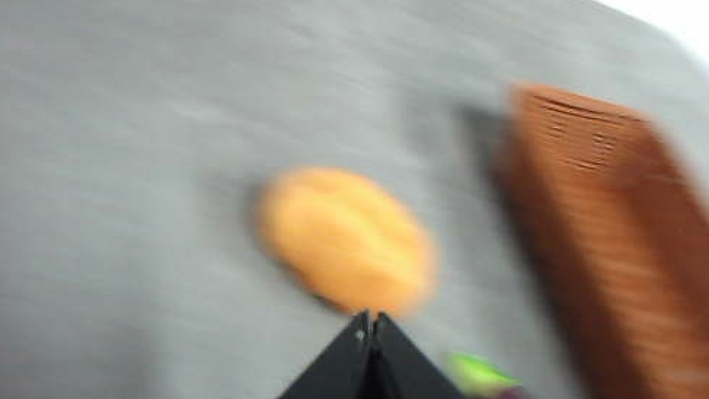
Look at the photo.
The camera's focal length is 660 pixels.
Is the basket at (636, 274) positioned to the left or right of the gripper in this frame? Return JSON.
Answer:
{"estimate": "right"}
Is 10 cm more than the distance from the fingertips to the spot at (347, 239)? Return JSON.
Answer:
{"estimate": false}
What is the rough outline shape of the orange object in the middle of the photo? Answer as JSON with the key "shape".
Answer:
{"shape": "oval"}
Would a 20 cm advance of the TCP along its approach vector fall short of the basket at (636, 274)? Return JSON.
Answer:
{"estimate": true}
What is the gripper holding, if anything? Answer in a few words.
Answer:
Nothing that can be seen
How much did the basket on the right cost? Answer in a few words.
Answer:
Can't tell from the photo
